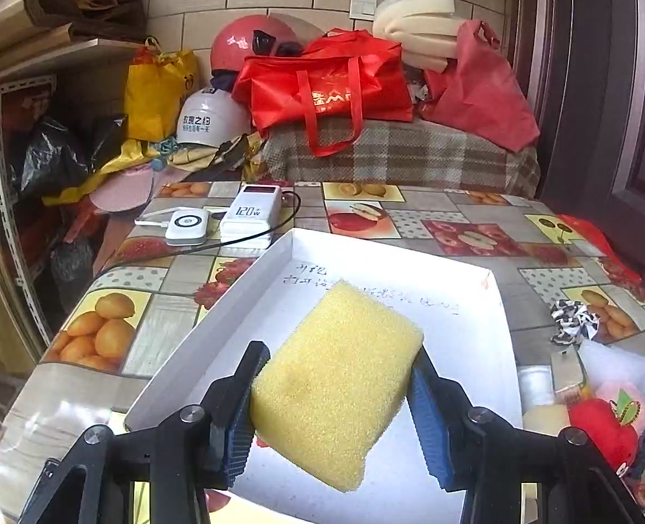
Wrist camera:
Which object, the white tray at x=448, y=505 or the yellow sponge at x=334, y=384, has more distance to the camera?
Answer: The white tray.
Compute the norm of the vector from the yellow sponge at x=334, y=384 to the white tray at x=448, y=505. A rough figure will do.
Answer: Roughly 0.16 metres.
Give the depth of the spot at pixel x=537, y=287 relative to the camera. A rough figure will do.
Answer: Roughly 0.40 metres.
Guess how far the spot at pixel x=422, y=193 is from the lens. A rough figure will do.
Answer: Roughly 0.68 metres.
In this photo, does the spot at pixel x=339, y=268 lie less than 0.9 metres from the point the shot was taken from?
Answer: Yes.
